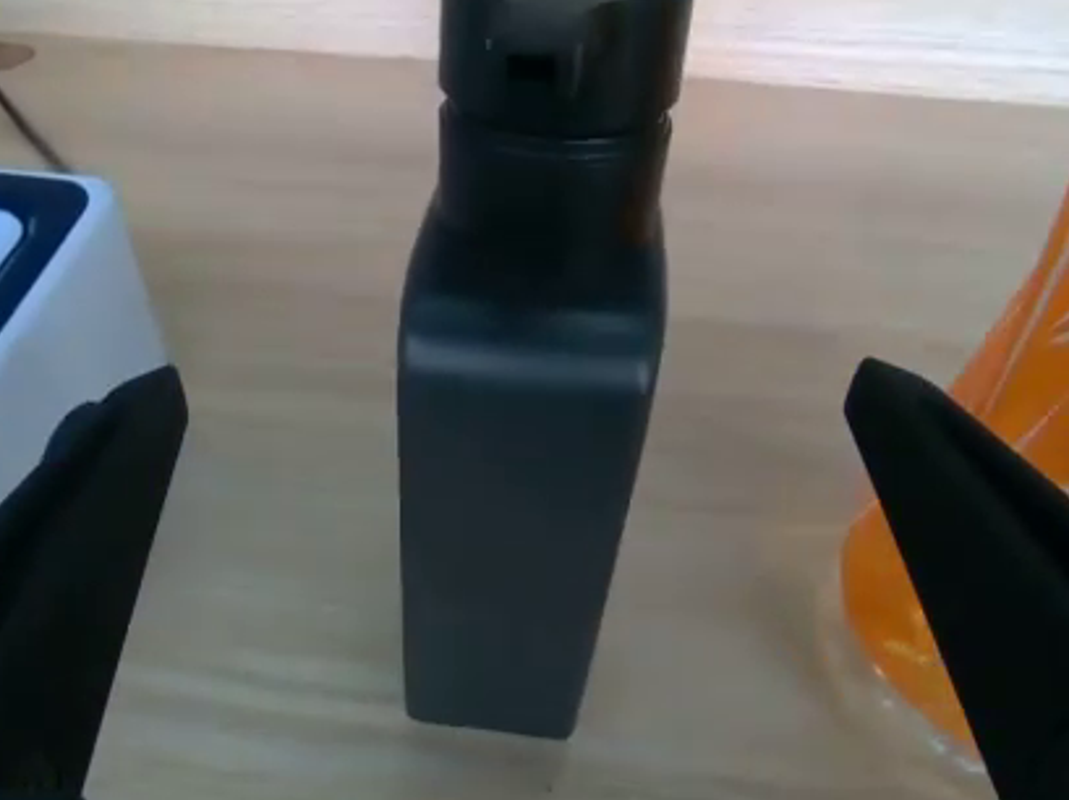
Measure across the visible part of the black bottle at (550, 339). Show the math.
Real size ≈ 3.2 cm
Edges: (402, 322), (659, 352)
Size in the image = √((659 − 402)² + (352 − 322)²) = 259 px
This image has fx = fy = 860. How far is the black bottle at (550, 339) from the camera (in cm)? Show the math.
Distance from the camera = focal length × real size ÷ size in the image = 860 × 3.2 ÷ 259 = 10.6 cm
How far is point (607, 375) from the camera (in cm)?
10.4
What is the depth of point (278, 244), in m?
0.321
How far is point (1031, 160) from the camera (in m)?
0.367
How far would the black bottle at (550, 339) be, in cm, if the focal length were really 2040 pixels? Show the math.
Distance from the camera = focal length × real size ÷ size in the image = 2040 × 3.2 ÷ 259 = 25.2 cm
